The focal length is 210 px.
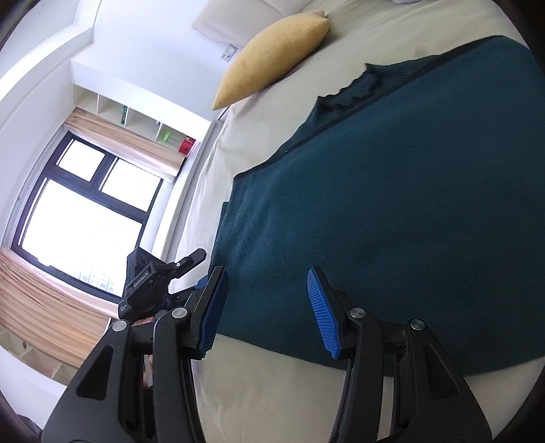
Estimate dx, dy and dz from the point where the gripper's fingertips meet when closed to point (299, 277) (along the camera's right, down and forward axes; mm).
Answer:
(23, 7, 23)

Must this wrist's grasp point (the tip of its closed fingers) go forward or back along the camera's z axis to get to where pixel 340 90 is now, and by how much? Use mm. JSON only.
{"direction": "forward", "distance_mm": 70}

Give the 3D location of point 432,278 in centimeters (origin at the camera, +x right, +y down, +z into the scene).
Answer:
(8.0, 2.9, 7.6)

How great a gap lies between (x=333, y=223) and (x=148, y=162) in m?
2.85

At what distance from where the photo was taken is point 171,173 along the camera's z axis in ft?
8.31

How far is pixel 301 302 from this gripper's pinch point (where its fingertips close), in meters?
0.04

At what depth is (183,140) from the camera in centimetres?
251.9

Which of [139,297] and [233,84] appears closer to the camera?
[139,297]

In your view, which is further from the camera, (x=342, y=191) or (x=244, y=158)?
(x=244, y=158)

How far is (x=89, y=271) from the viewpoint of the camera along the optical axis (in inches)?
70.32

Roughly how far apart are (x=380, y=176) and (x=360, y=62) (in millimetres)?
175

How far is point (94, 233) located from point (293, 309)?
110.05 inches

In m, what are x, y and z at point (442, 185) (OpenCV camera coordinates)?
(0.096, -0.018, 0.085)

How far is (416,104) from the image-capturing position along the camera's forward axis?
4.40 inches

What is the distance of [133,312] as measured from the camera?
0.25 meters

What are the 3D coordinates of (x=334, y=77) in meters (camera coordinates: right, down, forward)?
(0.087, -0.182, 0.217)

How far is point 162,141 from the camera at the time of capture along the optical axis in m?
2.49

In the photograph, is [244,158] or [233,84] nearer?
[244,158]

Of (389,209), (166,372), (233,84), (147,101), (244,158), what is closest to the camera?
(166,372)

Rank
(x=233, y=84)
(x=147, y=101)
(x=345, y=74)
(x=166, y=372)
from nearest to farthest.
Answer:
1. (x=166, y=372)
2. (x=345, y=74)
3. (x=233, y=84)
4. (x=147, y=101)

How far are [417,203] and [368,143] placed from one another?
66 mm

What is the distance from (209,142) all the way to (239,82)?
1.42 m

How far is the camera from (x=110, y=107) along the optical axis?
6.689ft

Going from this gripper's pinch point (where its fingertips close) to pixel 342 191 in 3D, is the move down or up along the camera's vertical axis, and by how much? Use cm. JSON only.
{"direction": "up", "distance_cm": 5.7}

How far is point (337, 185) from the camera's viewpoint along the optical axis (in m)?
0.15

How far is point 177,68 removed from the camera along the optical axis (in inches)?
64.45

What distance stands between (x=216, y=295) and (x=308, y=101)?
0.860 feet
